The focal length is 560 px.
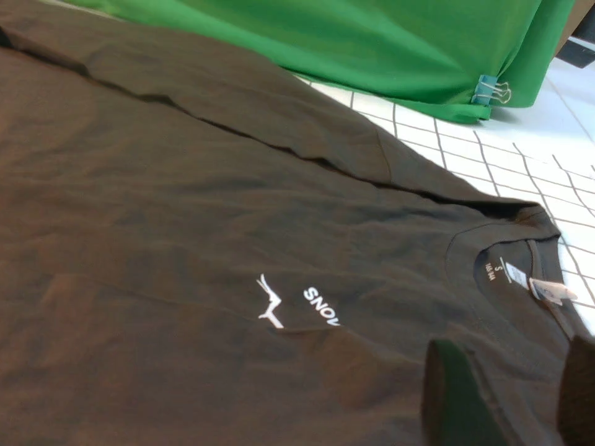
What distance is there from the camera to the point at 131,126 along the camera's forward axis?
0.451 meters

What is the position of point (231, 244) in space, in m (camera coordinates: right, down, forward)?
(-0.043, 0.014, 0.366)

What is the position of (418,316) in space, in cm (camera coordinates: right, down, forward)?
(7.7, 6.0, 35.5)

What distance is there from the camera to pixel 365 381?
30.1 centimetres

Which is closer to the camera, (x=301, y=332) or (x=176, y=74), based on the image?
(x=301, y=332)

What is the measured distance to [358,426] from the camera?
0.915ft

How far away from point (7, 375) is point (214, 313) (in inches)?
4.11

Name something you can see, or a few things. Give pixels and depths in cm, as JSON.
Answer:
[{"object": "shirt", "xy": [121, 217], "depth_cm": 36.1}]

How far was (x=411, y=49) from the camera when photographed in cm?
62.2

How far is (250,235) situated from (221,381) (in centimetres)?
12.1

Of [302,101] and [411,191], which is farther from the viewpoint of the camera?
[302,101]

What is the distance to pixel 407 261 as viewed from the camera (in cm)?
40.1

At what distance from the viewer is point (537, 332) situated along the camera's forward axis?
37.0 cm

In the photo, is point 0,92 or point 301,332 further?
point 0,92

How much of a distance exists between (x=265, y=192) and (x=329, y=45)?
0.275 meters

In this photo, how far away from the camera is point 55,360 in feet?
0.880

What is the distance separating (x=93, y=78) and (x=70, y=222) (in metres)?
0.200

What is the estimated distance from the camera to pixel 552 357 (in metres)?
0.355
